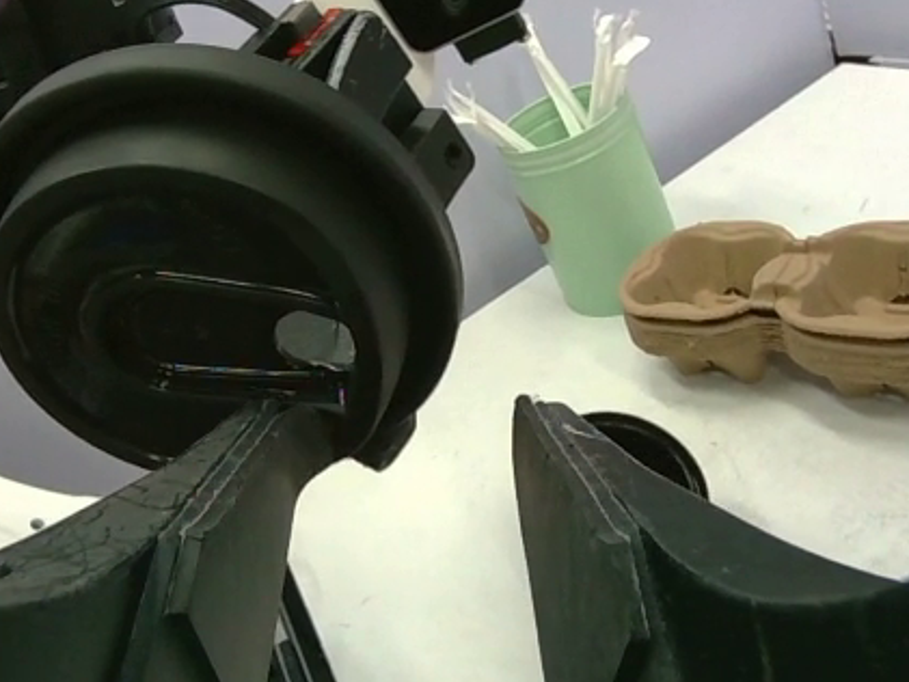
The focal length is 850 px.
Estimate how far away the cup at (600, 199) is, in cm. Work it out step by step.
Actual span ≈ 10.2 cm
Edges: (531, 223), (658, 181)
Span in the image = √((658 - 531)² + (223 - 181)²) = 134 px
Distance = focal length · actual span / span in the image = 850 · 10.2 / 134 = 64.7 cm
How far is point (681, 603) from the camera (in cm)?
6.8
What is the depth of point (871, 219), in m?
0.630
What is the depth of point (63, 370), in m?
0.154
